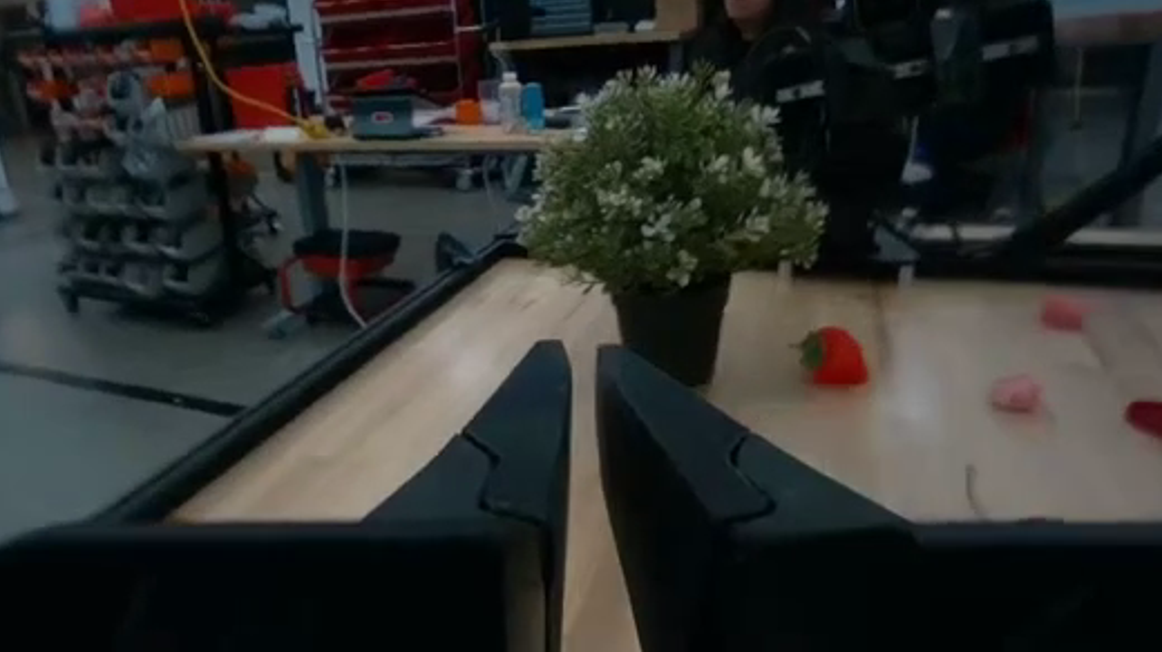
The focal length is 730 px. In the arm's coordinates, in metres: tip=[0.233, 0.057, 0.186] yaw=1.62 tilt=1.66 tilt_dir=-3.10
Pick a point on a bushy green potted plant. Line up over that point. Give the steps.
Bushy green potted plant: at (673, 204)
Where the gripper would land: below the picture
Gap right in the picture ≈ 0.091 m
Gap up in the picture ≈ 0.366 m
Picture right, in the arm's axes = (cos(yaw), sin(yaw)) = (cos(1.62), sin(1.62)) = (-0.049, 0.999)
Picture up, in the arm's axes = (-sin(yaw), cos(yaw)) = (-0.999, -0.049)
Move = gap right × picture right + gap up × picture up = 0.091 × (-0.049, 0.999) + 0.366 × (-0.999, -0.049) = (-0.370, 0.073) m
Goal = tip + move = (0.233, 0.057) + (-0.370, 0.073) = (-0.137, 0.130) m
Distance to move = √((-0.370)² + 0.073²) = 0.377 m
Already lined up (within 0.02 m)? 0.377 ≥ 0.02, so no
